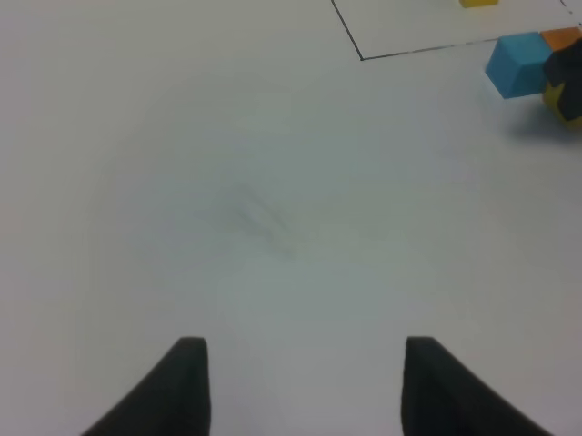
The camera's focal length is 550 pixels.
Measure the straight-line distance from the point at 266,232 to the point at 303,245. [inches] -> It's about 1.2 inches.
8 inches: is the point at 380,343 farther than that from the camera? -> yes
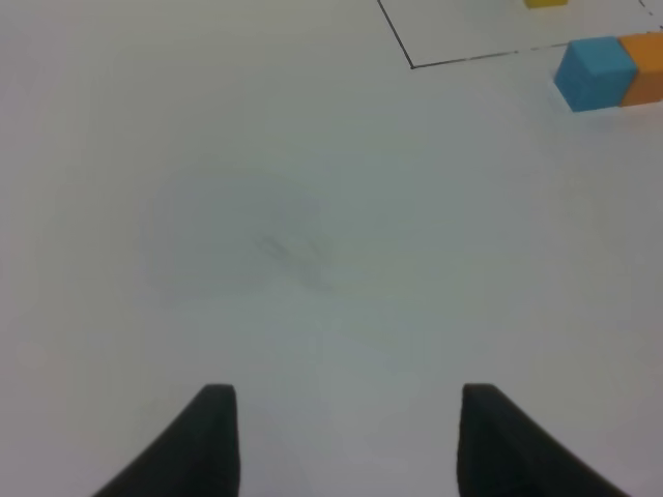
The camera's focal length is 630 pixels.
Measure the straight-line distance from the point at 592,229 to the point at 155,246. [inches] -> It's about 11.8 inches.
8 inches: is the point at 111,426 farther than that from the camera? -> yes
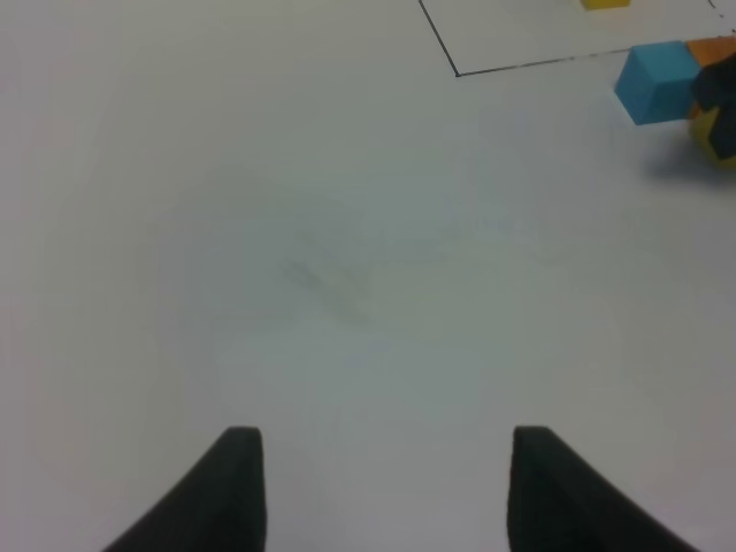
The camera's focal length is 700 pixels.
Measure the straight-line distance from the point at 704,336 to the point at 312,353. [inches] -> It's about 8.9 inches.
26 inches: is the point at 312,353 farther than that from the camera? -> no
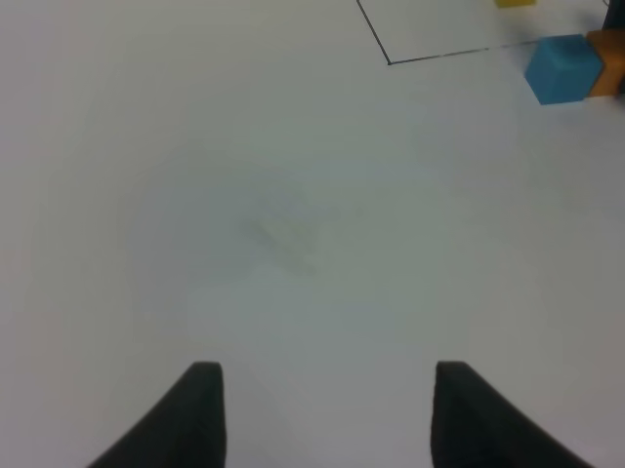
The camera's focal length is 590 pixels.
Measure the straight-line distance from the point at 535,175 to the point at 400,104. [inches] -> It's about 4.9 inches.
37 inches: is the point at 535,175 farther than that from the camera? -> no
